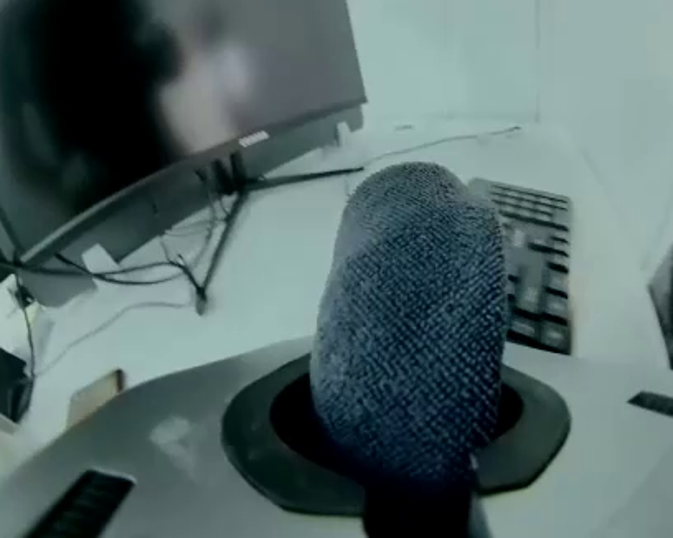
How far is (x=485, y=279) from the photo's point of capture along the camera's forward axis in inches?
2.38

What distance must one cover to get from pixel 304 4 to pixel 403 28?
0.463 metres

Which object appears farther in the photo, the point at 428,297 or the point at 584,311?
the point at 584,311

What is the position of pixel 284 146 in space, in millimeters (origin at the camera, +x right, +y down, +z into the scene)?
(-116, -248, 476)

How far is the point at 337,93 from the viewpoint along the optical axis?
397 millimetres

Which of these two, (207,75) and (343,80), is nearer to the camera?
(207,75)

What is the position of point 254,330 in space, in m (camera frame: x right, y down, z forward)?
(-0.068, 0.053, 0.215)

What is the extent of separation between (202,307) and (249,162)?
28.3cm

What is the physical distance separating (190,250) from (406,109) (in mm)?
762

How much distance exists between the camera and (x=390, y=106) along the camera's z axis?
723 mm

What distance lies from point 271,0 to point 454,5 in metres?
0.568

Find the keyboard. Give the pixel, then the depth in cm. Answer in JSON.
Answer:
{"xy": [536, 263], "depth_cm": 15.2}

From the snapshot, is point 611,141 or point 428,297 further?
point 611,141

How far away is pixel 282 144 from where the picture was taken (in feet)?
1.540

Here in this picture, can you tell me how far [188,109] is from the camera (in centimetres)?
23.7

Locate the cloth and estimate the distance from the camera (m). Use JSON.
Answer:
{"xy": [408, 316], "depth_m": 0.062}

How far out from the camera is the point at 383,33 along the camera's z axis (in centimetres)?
56.1

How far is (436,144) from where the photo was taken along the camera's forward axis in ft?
1.524

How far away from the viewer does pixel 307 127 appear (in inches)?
19.75
